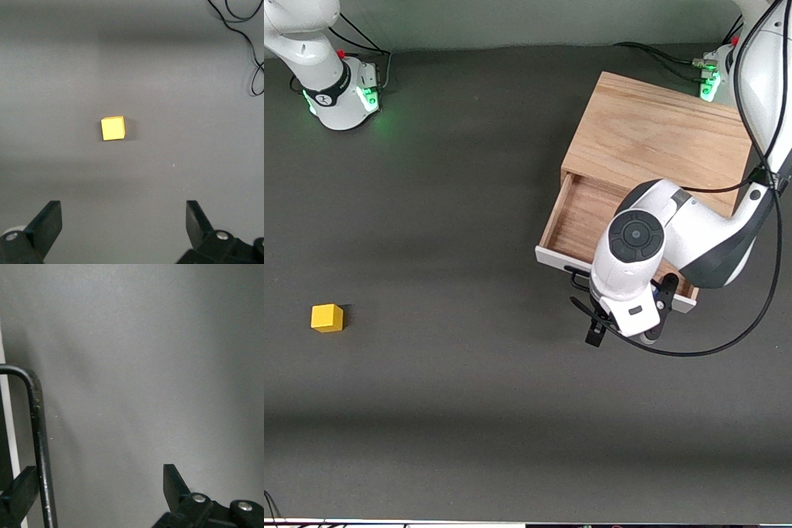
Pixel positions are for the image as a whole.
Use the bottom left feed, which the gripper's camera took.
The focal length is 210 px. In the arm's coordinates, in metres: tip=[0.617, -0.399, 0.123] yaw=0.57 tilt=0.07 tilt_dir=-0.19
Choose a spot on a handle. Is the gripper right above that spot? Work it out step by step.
Handle: pixel (37, 446)
Spot straight below the gripper: (103, 430)
Offset right in the image: about -0.043 m
Offset up in the image: about 0.033 m, after correcting for the viewing angle (in raw pixels, the point is below the landing spot)
Image right, in the arm's axes = (cos(yaw), sin(yaw)) = (cos(0.57), sin(0.57)) = (0.842, 0.540)
Image up, in the arm's axes = (-sin(yaw), cos(yaw)) = (-0.540, 0.842)
Move = offset right * image right + offset up * image up = -0.043 * (0.842, 0.540) + 0.033 * (-0.540, 0.842) = (-0.054, 0.005) m
New position = tip + move = (0.617, -0.399) + (-0.054, 0.005) = (0.563, -0.394) m
Distance to move = sqrt((-0.054)^2 + 0.005^2) = 0.054 m
Lined up (within 0.02 m)? 0.054 >= 0.02, so no
